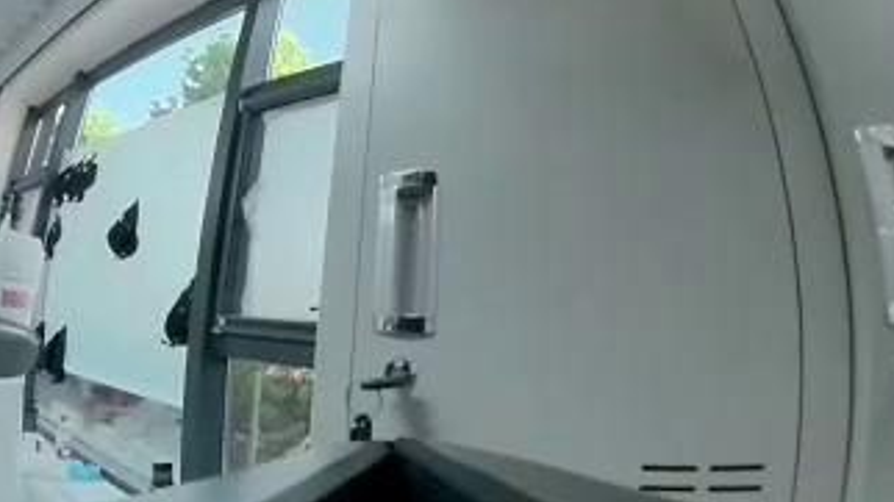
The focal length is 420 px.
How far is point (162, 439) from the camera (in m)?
1.372
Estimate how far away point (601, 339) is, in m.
0.205
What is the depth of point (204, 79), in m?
1.708
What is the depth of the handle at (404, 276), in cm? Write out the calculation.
Real size ~ 10.8 cm
Edges: (403, 336), (408, 170)
Apparent size = sqrt((408 - 403)**2 + (336 - 170)**2) = 166 px
Distance = focal length * real size / apparent size = 420 * 10.8 / 166 = 27.3 cm
